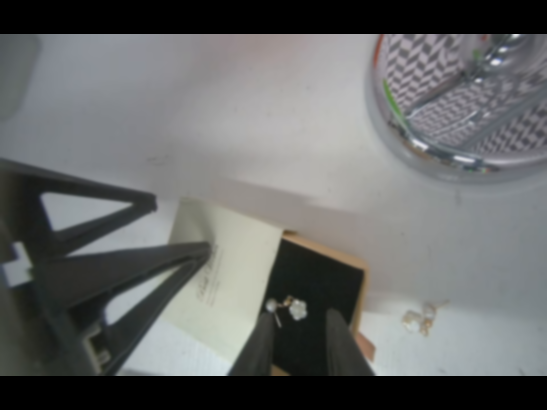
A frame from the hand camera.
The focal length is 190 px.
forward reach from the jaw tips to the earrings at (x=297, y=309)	0.02 m
